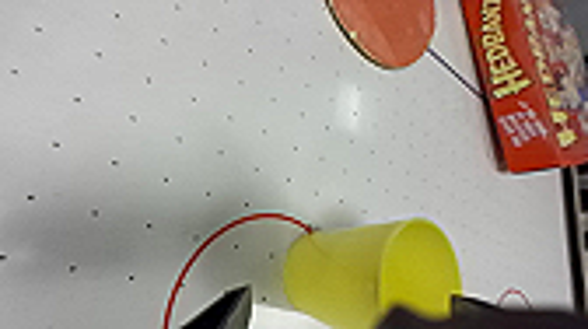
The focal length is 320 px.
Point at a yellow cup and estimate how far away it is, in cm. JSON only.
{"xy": [372, 274], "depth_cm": 14.3}
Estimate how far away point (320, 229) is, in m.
0.23
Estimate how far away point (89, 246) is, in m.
0.15
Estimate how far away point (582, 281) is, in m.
0.50
